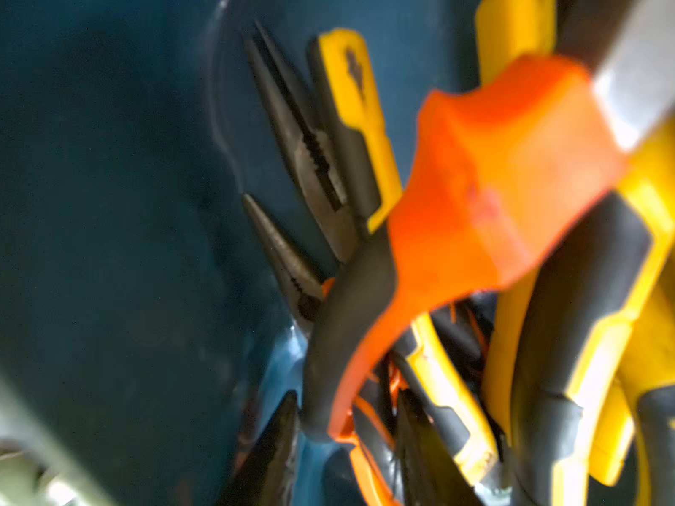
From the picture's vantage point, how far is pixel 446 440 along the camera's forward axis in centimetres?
7.3

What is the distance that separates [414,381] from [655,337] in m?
0.05

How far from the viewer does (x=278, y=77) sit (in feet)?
0.23

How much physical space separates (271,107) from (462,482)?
92mm

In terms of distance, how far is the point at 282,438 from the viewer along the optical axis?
0.246ft

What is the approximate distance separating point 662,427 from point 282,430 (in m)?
0.09

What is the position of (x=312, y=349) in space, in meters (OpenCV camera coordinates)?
(-0.006, 0.022, 0.069)

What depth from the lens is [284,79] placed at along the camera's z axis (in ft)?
0.23

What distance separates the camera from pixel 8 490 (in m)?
0.15

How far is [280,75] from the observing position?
0.232ft

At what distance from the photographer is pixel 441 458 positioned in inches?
2.56

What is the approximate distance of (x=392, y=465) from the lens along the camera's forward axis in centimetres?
8.3

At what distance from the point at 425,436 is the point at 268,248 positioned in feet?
0.22

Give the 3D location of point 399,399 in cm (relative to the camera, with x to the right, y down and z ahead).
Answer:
(1.8, 3.9, 8.2)

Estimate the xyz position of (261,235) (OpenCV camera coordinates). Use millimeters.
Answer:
(-25, -6, 94)

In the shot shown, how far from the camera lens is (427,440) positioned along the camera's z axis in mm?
70
